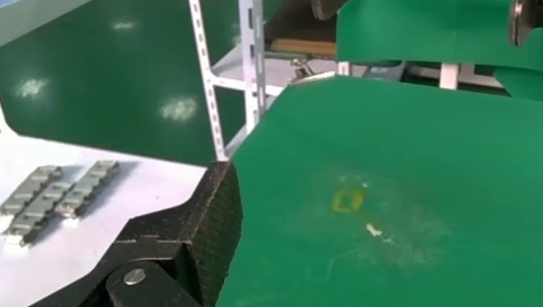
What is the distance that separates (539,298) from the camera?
50.6 cm

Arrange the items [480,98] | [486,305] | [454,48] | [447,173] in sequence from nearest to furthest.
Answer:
[486,305]
[447,173]
[480,98]
[454,48]

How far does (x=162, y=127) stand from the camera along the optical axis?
264.5cm

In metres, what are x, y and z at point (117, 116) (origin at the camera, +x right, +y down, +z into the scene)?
(-0.667, -0.167, 2.730)

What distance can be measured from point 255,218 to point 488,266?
0.251 metres

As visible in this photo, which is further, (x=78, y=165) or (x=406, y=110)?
(x=78, y=165)

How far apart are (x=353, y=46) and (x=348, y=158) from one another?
0.870 metres

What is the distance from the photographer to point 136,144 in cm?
254.2

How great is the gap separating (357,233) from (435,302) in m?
0.117

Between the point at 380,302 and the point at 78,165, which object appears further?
the point at 78,165

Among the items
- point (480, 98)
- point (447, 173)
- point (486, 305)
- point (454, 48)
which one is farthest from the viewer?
point (454, 48)

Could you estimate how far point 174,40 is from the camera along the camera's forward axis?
3383 millimetres

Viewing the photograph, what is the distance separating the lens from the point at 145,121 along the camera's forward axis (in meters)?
2.692

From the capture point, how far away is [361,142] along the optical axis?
0.739 meters

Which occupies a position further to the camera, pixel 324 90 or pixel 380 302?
pixel 324 90

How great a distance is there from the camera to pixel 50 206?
2.830ft

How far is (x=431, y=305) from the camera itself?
1.683 feet

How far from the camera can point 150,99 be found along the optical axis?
285.0cm

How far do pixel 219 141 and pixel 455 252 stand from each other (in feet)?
5.727

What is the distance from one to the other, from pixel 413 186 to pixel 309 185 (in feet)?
0.401

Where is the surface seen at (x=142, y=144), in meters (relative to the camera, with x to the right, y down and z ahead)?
(-0.521, -0.040, 2.540)

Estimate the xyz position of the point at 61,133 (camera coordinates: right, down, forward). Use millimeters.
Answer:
(-875, -86, 2647)
